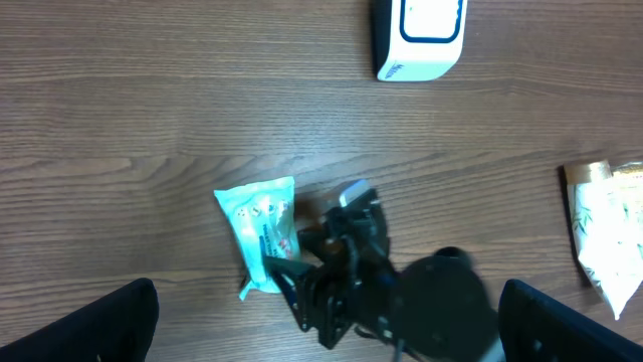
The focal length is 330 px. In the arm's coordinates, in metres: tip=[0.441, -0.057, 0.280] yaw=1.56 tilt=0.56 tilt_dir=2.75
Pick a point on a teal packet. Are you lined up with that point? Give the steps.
Teal packet: at (257, 204)
Spot straight below the gripper: (266, 226)
Error right in the image ≈ -0.010 m
Error up in the image ≈ 0.024 m
Image right, in the arm's axes = (cos(yaw), sin(yaw)) = (cos(1.56), sin(1.56)) = (0.011, 1.000)
Image up, in the arm's axes = (-sin(yaw), cos(yaw)) = (-1.000, 0.011)
Move = error right × image right + error up × image up = -0.010 × (0.011, 1.000) + 0.024 × (-1.000, 0.011) = (-0.024, -0.010) m
New position = tip + move = (0.441, -0.057) + (-0.024, -0.010) = (0.417, -0.067) m
Length of the move = √((-0.024)² + (-0.010)²) = 0.026 m
Lined up (within 0.02 m)? 0.026 ≥ 0.02, so no
